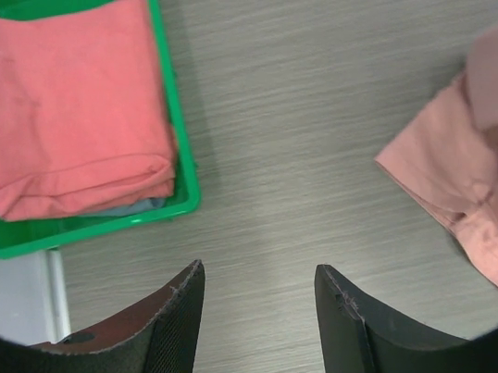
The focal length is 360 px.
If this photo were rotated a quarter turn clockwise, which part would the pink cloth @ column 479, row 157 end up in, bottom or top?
bottom
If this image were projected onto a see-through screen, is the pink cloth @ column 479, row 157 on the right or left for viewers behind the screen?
left
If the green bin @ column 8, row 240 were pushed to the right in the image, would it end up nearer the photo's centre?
yes
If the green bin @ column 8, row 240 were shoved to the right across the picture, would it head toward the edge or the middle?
the middle
